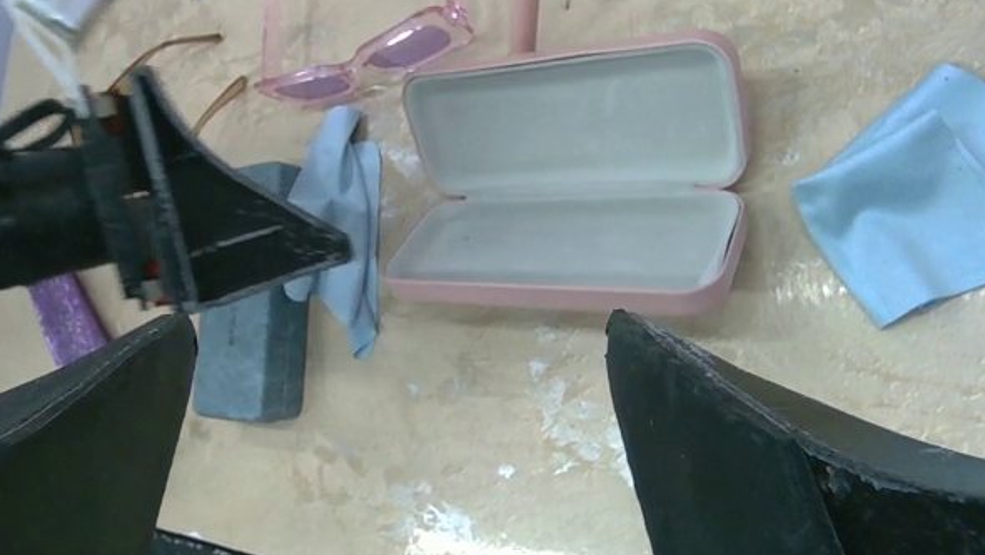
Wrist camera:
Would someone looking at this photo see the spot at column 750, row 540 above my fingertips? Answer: No.
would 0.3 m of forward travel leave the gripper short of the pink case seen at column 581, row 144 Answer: No.
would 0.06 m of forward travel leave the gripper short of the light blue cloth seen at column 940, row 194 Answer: Yes.
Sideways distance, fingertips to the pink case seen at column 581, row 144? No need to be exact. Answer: 9 cm right.
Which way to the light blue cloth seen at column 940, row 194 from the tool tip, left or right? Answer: Right.
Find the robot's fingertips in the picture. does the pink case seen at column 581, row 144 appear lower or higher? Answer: Higher.
